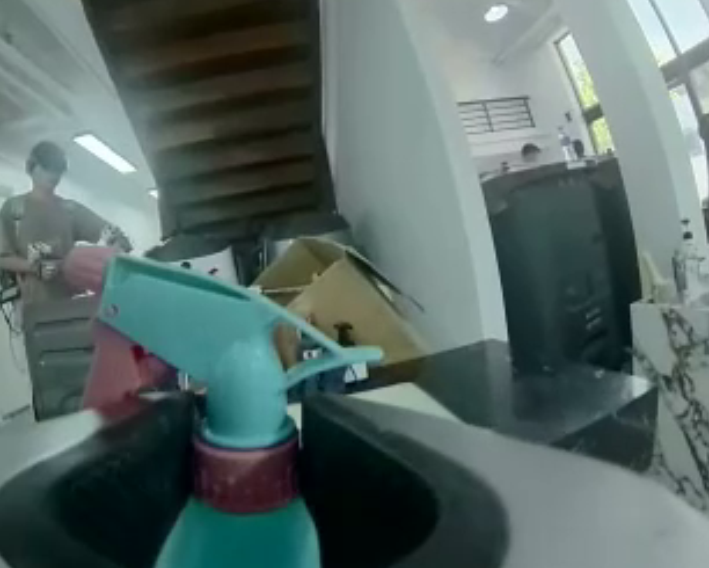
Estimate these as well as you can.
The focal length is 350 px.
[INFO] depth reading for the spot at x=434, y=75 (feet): 3.7
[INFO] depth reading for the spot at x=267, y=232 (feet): 6.1
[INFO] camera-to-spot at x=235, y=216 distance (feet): 8.6
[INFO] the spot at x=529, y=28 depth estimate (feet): 19.0
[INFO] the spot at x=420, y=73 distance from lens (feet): 3.7
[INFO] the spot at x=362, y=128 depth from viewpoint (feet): 6.0
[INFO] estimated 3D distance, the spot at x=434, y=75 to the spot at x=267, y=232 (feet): 3.8
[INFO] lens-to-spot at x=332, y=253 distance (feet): 3.5
